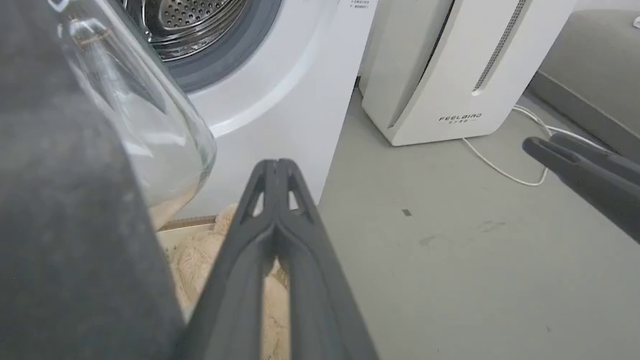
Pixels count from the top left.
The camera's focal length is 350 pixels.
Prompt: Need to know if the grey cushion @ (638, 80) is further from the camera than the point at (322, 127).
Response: yep

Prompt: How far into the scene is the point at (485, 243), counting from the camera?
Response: 82.3 cm

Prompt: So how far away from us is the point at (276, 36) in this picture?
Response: 47.2 cm

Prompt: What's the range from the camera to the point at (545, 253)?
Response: 83.8 cm

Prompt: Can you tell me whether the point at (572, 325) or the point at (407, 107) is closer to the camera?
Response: the point at (572, 325)

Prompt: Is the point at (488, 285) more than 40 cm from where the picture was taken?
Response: yep

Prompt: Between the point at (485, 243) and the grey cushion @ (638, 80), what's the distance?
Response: 77.8 cm

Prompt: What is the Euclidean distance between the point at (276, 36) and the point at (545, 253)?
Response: 76.1 cm

